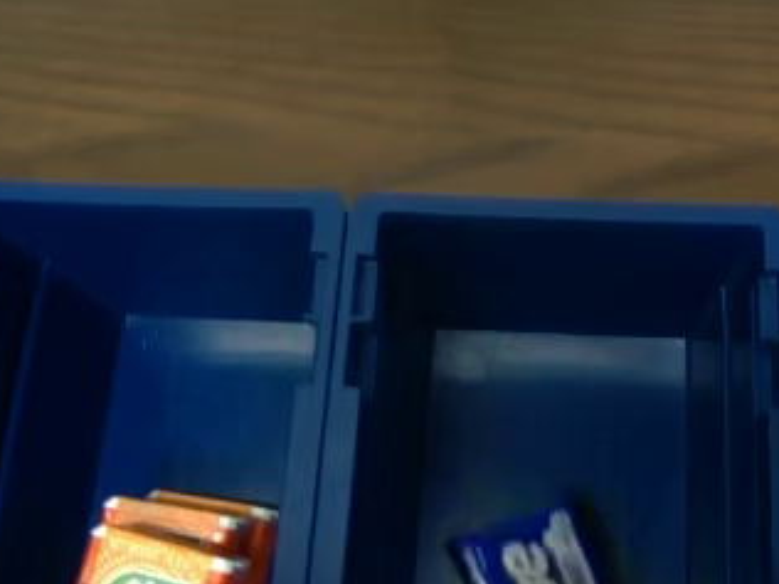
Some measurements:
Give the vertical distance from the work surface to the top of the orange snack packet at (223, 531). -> 4.6 cm
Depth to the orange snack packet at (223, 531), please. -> 20.2 cm
